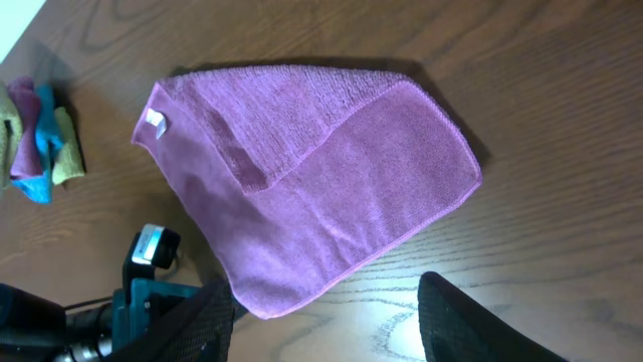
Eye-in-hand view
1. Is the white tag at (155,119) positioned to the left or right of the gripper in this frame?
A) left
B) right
A
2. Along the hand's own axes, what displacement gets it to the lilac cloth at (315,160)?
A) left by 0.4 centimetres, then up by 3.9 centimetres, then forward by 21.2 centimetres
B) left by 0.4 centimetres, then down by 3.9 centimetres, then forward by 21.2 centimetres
B
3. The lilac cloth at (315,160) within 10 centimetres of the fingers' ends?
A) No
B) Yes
A
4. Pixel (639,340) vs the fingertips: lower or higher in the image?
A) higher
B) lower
B
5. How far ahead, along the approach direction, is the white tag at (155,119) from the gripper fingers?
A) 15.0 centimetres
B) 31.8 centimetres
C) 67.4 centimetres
B
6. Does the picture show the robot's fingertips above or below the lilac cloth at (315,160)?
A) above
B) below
B
